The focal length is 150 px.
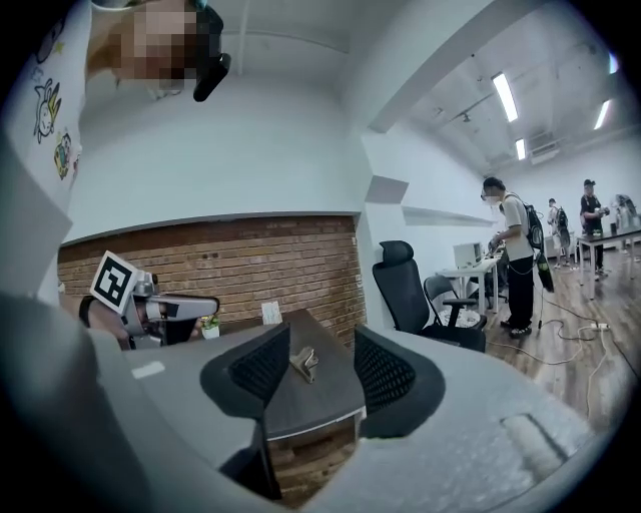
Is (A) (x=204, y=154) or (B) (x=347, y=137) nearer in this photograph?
(A) (x=204, y=154)

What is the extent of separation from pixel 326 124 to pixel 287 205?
0.902 meters

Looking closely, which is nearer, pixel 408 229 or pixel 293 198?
pixel 293 198

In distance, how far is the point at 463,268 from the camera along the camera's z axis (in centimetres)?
134.0

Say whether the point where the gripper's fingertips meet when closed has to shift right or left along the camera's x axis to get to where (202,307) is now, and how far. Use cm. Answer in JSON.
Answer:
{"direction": "left", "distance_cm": 16.6}

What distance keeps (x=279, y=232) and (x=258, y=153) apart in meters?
0.576

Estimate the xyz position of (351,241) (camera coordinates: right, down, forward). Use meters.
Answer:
(0.237, -0.091, 1.207)

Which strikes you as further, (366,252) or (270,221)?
(366,252)

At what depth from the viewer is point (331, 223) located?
3.809 ft

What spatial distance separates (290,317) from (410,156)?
204.2 centimetres

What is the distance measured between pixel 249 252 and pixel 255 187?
1.373ft

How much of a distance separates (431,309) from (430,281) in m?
0.255

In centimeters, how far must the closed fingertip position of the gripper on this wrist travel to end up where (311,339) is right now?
57.8

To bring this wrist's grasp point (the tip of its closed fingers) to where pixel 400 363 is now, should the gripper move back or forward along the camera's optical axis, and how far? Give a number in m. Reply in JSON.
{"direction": "back", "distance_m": 0.054}

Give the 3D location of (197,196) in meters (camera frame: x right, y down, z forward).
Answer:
(-0.746, -0.340, 0.735)

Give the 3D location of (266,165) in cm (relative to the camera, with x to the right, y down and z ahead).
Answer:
(-36.6, -58.4, 90.0)

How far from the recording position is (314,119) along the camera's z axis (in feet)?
3.553

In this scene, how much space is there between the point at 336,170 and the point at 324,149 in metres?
0.209

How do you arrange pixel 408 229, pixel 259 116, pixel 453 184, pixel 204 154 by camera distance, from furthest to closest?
pixel 453 184, pixel 408 229, pixel 259 116, pixel 204 154

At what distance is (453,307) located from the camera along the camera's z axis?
0.857 metres

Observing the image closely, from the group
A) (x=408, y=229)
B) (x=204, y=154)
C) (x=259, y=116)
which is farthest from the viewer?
(x=408, y=229)

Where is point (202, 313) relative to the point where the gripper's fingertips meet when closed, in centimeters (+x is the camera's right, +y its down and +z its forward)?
(-16.7, 3.5, 7.4)

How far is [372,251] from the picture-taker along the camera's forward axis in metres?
1.060

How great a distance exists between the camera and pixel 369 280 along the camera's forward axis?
1123 mm

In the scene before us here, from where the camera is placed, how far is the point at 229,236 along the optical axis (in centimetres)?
90.1

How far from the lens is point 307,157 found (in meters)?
1.011

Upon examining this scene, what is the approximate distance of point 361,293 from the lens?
1.189m
